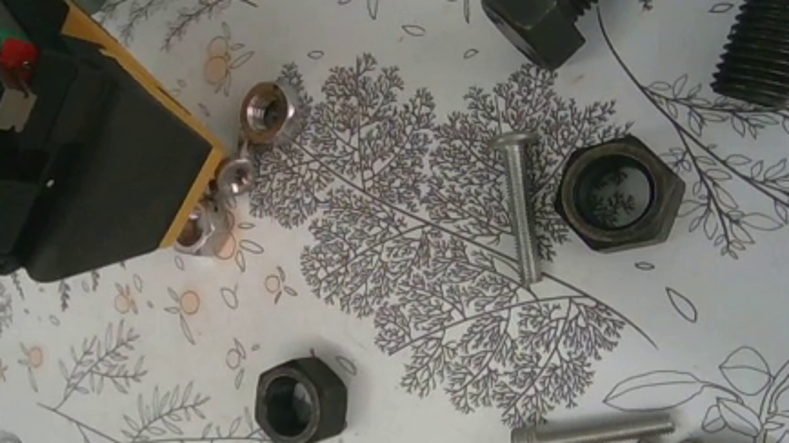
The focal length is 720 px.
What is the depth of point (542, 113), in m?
0.179
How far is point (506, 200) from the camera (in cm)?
18.2
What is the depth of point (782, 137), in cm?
14.9
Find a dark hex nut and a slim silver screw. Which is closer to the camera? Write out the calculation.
Dark hex nut: pixel (306, 416), depth ≈ 21.2 cm
Slim silver screw: pixel (513, 144), depth ≈ 17.4 cm
Compare the depths: 17.4 < 21.2
Closer: slim silver screw
